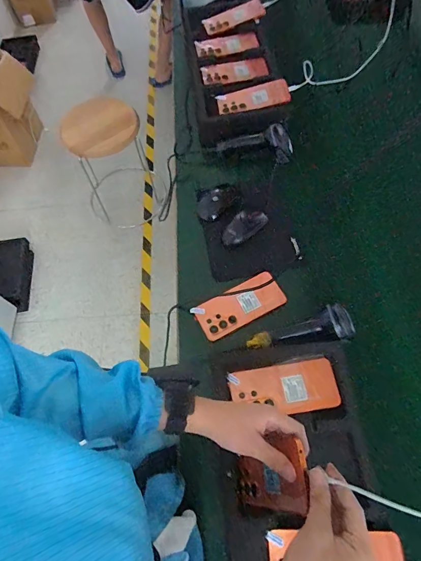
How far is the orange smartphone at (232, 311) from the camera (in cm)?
67.7
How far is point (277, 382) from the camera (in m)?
0.562
